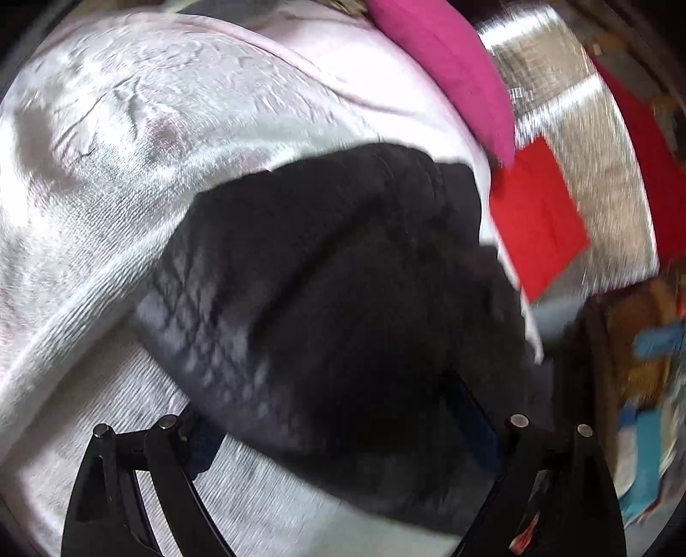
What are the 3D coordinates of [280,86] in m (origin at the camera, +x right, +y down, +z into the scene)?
(-0.060, -0.204, 0.193)

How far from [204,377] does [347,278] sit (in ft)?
0.176

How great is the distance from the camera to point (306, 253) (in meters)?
0.077

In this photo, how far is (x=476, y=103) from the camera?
267 millimetres

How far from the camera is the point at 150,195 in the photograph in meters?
0.094

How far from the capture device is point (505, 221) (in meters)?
0.545

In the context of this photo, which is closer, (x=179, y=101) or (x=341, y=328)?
(x=341, y=328)

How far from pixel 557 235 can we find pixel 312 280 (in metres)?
0.828

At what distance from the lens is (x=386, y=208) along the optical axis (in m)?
0.114

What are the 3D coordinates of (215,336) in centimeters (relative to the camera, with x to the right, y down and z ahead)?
(-3.2, 1.1, 6.1)

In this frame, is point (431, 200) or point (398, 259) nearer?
point (398, 259)

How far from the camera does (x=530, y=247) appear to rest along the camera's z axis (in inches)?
22.39

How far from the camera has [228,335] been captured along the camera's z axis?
61 mm

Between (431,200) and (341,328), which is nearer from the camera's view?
(341,328)

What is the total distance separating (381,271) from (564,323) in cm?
121.7

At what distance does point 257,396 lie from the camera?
0.065 meters
